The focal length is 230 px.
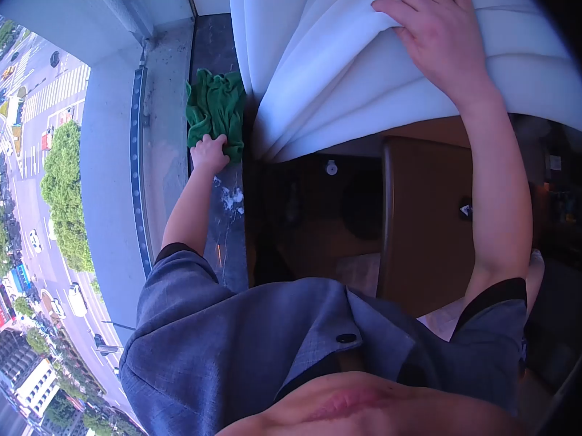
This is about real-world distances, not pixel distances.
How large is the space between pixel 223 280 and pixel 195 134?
409 mm

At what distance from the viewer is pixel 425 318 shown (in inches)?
40.03

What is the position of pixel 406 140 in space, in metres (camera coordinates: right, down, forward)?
(0.296, -0.194, 0.491)

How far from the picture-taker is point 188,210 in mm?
356

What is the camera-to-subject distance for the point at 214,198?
0.570m

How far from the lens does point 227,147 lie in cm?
51.4

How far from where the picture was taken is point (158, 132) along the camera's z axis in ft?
1.797

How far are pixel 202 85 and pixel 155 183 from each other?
0.320m

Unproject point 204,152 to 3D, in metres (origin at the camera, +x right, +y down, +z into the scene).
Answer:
(-0.188, -0.145, 0.454)

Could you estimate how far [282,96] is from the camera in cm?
40.5

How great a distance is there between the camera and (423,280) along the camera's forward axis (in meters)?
0.546

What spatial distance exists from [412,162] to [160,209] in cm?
71.7

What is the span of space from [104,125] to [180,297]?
735 mm

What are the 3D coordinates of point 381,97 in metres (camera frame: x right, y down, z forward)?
(0.132, -0.169, 0.266)

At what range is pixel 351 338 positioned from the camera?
0.539 feet

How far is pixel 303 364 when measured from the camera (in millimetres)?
150
